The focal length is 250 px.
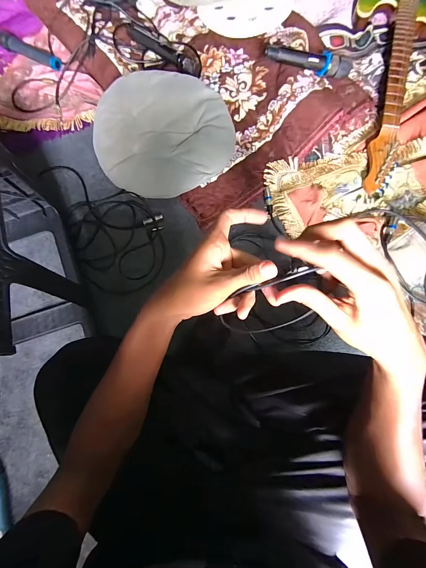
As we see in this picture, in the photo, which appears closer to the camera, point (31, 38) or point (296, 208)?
point (296, 208)

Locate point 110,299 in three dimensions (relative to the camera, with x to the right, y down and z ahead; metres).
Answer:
(-0.263, 0.040, 0.638)

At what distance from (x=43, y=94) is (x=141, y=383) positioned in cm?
95.2

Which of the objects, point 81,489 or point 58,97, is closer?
point 81,489

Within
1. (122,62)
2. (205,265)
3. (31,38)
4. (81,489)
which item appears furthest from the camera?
(31,38)

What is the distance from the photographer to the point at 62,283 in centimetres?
49.8

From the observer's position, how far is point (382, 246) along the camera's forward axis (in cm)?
59.6

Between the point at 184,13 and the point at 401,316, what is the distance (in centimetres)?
110.2

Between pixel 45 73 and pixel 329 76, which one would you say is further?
pixel 45 73

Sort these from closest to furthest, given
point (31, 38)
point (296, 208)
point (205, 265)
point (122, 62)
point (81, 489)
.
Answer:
1. point (205, 265)
2. point (81, 489)
3. point (296, 208)
4. point (122, 62)
5. point (31, 38)

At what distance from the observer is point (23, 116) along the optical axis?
0.770 m

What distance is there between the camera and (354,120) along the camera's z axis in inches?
27.29

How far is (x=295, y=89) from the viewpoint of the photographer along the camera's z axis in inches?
25.54

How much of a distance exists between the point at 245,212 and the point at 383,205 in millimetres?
527

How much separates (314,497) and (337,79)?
0.988m

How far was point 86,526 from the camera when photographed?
0.905 feet

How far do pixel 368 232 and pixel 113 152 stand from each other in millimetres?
684

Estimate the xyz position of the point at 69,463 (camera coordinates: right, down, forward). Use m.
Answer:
(-0.169, 0.211, 0.293)

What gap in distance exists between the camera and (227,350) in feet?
1.969

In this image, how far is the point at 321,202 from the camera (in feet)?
2.140

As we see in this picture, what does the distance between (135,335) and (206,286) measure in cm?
9.5

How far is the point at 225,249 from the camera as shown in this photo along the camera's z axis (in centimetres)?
26.2

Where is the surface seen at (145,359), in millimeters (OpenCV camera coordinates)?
(-77, 86, 285)
